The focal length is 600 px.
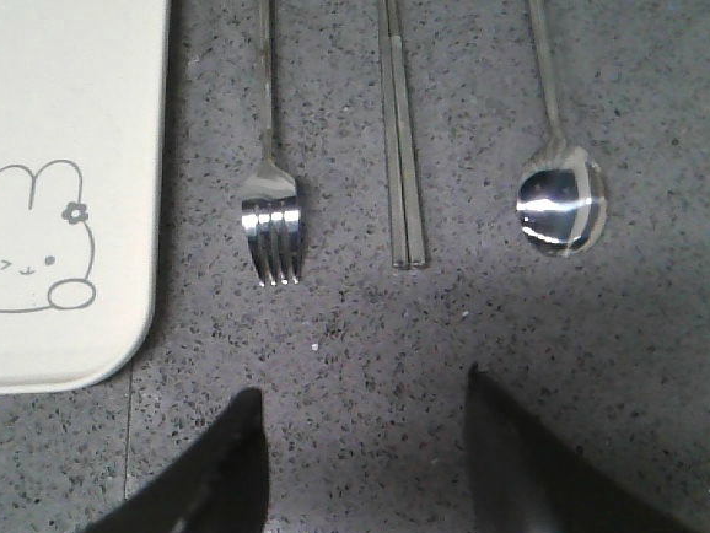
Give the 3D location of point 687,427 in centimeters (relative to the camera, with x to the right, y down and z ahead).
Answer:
(12.5, 6.1, 23.0)

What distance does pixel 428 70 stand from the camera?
11.17 inches

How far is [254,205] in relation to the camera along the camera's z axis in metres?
0.251

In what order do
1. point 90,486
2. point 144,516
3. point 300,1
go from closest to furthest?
point 144,516
point 90,486
point 300,1

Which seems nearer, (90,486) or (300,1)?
(90,486)

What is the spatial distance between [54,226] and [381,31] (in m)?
0.176

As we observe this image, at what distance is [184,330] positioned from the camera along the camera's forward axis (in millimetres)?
254

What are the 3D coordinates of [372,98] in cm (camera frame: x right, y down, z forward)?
(0.8, -7.8, 28.2)

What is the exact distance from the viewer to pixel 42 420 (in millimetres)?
245

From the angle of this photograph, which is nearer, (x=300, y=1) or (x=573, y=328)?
(x=573, y=328)

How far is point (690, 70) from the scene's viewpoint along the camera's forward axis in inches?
10.79

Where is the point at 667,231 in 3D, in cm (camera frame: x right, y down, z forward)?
(13.0, -1.5, 25.3)

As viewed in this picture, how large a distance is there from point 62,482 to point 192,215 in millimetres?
119

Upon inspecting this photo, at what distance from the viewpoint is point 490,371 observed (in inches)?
9.48

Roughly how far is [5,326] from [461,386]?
19.2cm

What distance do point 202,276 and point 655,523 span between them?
21.8 centimetres

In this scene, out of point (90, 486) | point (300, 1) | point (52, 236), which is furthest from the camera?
point (300, 1)

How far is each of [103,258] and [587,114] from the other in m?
0.222

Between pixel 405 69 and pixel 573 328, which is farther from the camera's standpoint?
pixel 405 69

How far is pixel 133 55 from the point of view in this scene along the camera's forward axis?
295mm

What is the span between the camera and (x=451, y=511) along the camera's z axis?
227 millimetres

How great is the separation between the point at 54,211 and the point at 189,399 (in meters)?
0.107

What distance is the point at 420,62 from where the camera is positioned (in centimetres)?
28.5
